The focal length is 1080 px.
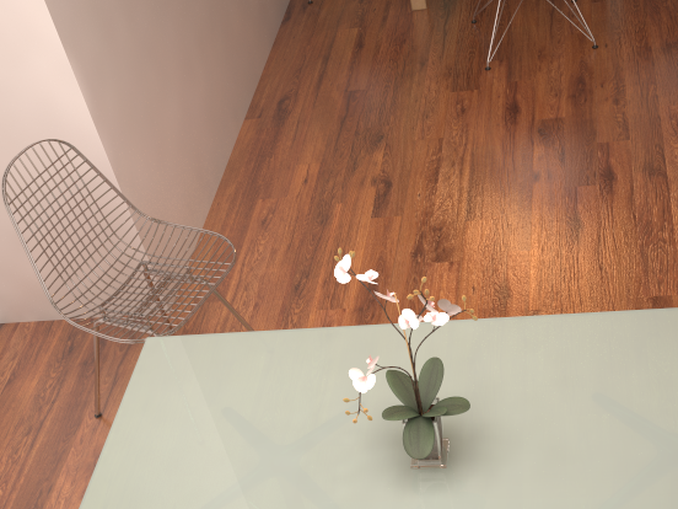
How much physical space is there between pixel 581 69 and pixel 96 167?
233cm

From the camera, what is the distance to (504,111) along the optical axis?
471 cm

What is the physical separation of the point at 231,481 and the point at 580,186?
7.08 ft

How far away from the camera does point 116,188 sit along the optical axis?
3.56 meters

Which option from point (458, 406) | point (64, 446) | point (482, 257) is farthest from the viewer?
point (482, 257)

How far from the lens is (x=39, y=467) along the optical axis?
353cm

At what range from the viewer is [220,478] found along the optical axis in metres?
2.55

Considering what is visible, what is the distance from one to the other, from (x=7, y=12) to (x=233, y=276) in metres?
1.27

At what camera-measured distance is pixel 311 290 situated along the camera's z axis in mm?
3992

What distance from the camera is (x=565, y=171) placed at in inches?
168

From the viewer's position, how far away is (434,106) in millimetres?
4858

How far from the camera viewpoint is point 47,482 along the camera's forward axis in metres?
3.47

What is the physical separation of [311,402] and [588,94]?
2.50 m

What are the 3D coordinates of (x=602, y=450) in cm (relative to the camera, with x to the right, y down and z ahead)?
(59, 44, 239)

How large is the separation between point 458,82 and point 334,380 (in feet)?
8.31

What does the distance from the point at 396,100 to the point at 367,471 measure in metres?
2.76

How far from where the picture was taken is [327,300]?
3.93 metres

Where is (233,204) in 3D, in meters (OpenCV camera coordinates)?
(-0.44, -0.20, 4.56)

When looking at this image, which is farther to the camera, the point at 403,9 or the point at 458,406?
the point at 403,9

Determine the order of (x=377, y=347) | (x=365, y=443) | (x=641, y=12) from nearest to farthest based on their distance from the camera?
(x=365, y=443) < (x=377, y=347) < (x=641, y=12)

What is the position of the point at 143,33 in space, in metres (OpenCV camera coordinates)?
(-0.71, -0.79, 4.05)

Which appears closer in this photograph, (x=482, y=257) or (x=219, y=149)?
(x=482, y=257)

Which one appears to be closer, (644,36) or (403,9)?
(644,36)
